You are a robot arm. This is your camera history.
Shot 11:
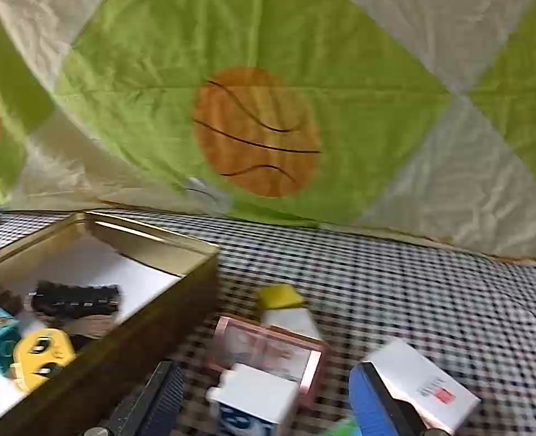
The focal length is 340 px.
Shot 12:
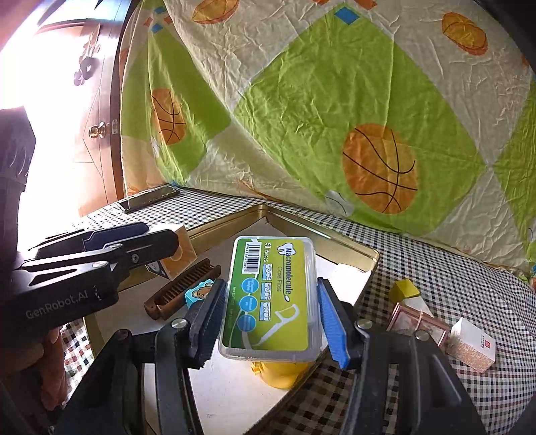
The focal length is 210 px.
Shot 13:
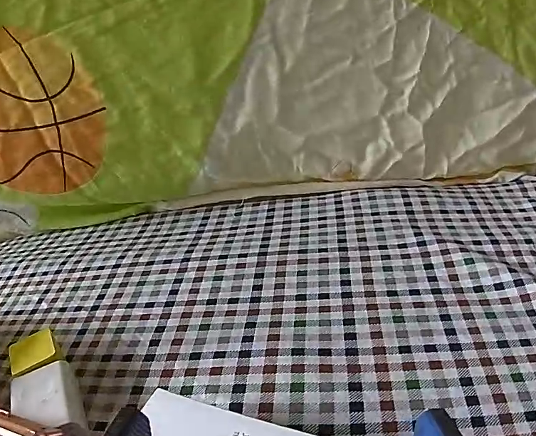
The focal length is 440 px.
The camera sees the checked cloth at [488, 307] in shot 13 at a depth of 22 cm.
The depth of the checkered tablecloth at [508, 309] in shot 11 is 29 cm.
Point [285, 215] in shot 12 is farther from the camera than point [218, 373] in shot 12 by 18 cm.
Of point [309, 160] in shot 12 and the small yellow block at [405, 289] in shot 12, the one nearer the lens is the small yellow block at [405, 289] in shot 12.
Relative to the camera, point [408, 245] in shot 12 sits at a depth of 34 cm.
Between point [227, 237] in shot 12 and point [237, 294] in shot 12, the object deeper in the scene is point [227, 237] in shot 12.
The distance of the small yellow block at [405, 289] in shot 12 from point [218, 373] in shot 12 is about 22 cm.
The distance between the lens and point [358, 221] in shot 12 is 40 cm.
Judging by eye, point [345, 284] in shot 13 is 26 cm from the camera.
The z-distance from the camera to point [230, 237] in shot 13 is 33 cm.
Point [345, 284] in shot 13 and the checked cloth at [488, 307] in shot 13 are 9 cm apart.
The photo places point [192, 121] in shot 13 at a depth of 33 cm.
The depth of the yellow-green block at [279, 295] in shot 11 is 27 cm.
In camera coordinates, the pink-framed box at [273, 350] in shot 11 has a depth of 19 cm.
